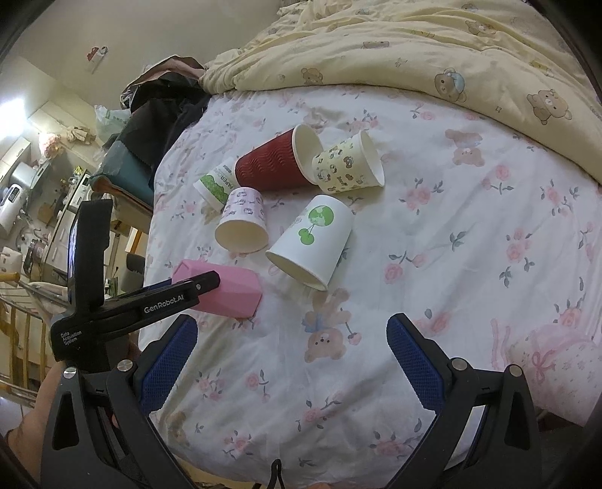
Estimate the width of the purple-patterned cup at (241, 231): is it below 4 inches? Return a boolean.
True
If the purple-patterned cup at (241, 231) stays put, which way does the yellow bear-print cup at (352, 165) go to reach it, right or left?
Left.
